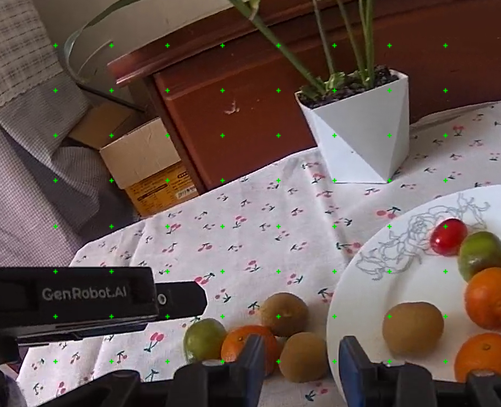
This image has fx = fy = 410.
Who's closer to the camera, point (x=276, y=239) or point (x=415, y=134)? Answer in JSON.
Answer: {"answer": "point (x=276, y=239)"}
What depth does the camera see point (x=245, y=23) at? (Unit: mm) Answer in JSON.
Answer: {"answer_mm": 351}
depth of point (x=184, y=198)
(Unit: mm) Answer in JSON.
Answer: {"answer_mm": 622}
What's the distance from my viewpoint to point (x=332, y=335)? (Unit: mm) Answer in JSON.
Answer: {"answer_mm": 203}
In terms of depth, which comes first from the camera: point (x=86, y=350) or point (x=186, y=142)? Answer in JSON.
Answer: {"answer": "point (x=86, y=350)"}
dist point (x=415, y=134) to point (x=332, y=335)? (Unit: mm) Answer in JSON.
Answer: {"answer_mm": 273}
